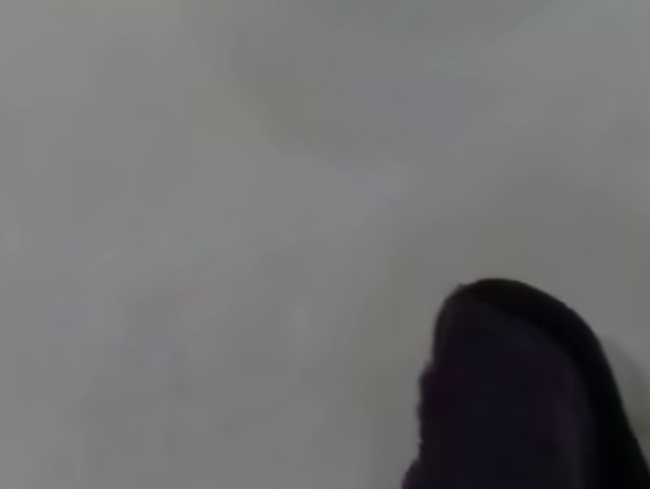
I want to know how far the spot at (402,32) is from the camera. Answer in centimeters. 26.8
depth from camera for the spot at (430,334)
Answer in centimeters. 24.0
how far the spot at (400,158) from the spot at (430,334)
Answer in centimeters. 3.7
